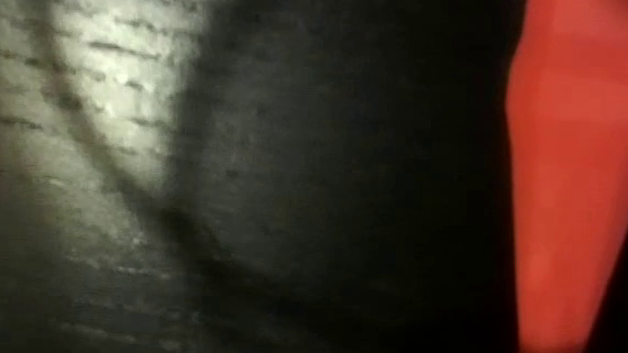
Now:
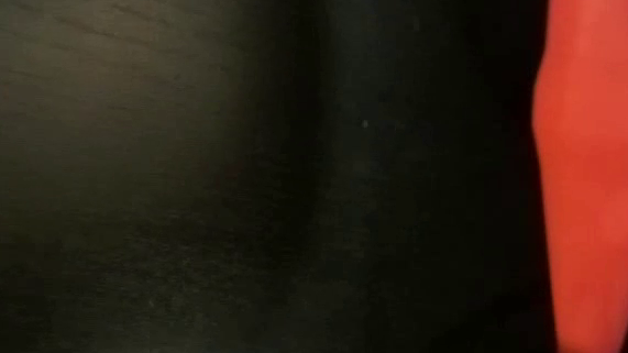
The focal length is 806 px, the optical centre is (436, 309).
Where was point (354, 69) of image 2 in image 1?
[100, 319]
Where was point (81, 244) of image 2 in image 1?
out of view
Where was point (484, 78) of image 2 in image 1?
[339, 322]
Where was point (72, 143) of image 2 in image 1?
out of view
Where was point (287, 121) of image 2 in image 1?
out of view
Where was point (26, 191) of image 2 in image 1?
out of view
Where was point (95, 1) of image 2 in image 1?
out of view
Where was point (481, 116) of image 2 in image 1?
out of view
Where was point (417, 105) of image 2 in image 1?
out of view
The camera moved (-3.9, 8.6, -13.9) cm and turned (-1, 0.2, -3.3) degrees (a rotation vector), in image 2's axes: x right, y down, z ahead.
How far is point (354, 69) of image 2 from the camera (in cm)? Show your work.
In image 1: (100, 319)
Lens distortion: small
Without the rotation = (100, 319) rotated by (1, -0.2, 3.3) degrees = (97, 285)
Disparity in x = 97 - 354 = -257 px
Pixels from centre = 97 - 436 = -339 px
Depth = (focal length * move right - pixels from centre * move ahead) / disparity = (806 * (-3.9) - (-339) * (-13.9)) / (-257) = (-3143.4 - 4712.1) / (-257) = -7855.5 / (-257) = 30.6 cm
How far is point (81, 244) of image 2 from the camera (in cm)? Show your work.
In image 1: out of view, so can't triangulate
Depth by eye: about 33.5 cm
